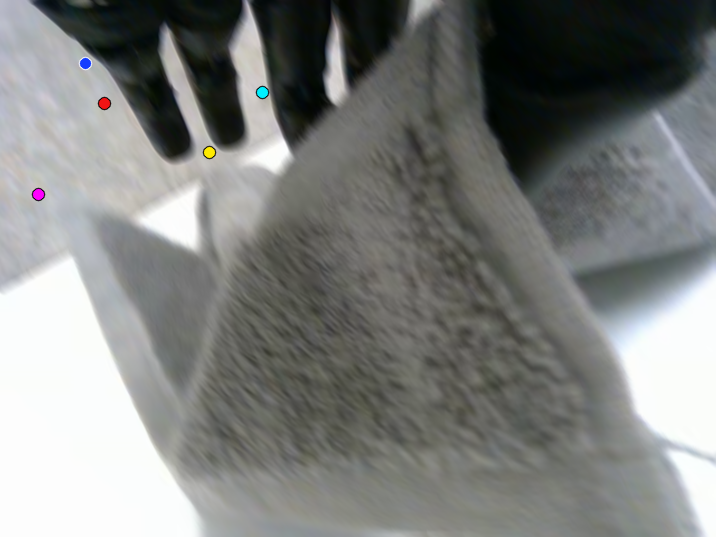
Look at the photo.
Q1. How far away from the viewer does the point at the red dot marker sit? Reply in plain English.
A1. Depth: 59.6 centimetres.

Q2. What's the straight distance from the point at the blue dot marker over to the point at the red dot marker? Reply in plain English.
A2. Estimated: 5.1 centimetres.

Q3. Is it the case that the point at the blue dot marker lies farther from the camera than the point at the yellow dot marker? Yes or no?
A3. No.

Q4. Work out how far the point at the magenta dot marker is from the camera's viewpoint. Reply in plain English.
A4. It's about 56.2 centimetres away.

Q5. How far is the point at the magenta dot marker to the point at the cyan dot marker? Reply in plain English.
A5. Roughly 37.4 centimetres.

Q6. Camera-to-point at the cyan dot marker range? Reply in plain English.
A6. About 74.9 centimetres.

